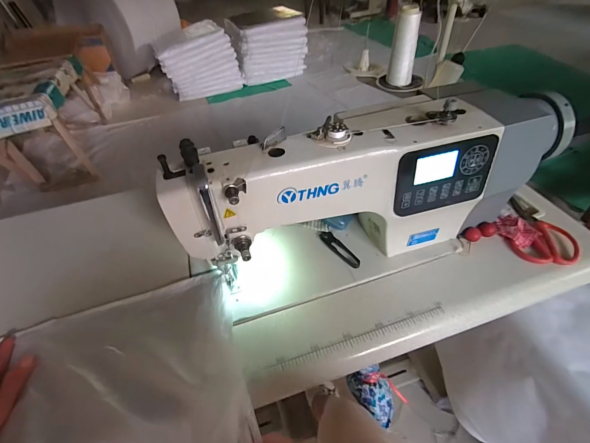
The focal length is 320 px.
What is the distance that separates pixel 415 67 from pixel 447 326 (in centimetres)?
75.8

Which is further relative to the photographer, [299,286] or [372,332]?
[299,286]

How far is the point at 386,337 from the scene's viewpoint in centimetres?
46.1

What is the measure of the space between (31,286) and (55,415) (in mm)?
449

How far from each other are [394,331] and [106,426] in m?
0.397

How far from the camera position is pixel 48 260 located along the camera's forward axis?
2.414 feet

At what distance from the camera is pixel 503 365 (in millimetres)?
712

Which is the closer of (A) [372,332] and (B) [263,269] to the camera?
(A) [372,332]

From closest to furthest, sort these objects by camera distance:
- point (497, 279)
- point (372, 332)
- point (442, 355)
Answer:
point (372, 332)
point (497, 279)
point (442, 355)

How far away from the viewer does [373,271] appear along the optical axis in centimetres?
53.9

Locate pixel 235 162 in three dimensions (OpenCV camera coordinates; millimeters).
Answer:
(-74, -74, 393)

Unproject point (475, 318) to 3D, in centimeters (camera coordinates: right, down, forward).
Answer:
(27.9, 15.1, 49.0)

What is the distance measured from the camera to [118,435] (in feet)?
1.249

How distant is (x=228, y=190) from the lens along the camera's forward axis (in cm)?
36.2

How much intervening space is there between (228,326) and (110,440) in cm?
18.4

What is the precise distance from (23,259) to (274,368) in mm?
643

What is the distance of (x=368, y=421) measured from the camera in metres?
0.542

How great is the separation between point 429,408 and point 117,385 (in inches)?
38.93

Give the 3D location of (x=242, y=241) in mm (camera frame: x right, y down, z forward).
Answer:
(-72, 27, 431)

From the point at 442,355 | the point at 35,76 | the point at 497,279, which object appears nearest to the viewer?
the point at 497,279

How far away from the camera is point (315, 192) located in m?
0.411

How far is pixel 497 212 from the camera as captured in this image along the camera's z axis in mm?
569
